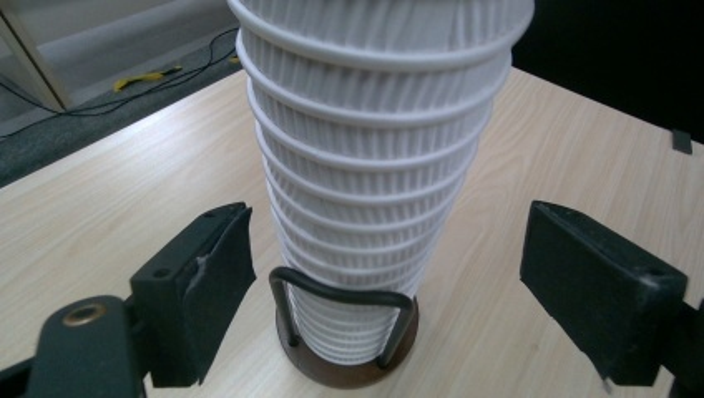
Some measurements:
Between the point at (553, 271) and the light wood desk at (100, 216), how far is it? Answer in cm.

36.3 cm

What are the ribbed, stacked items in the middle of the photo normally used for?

They are normally used for holding drinks.

Okay, the light wood desk at (100, 216) versus the point at (215, 37): which one's closer to the camera?

The light wood desk at (100, 216)

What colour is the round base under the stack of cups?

Brown

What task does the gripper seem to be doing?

It seems to be lining up to grasp something from the stack of cups between its jaws.

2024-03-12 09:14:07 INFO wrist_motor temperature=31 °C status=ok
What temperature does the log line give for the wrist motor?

The log line gives a wrist motor temperature of 31 °C.

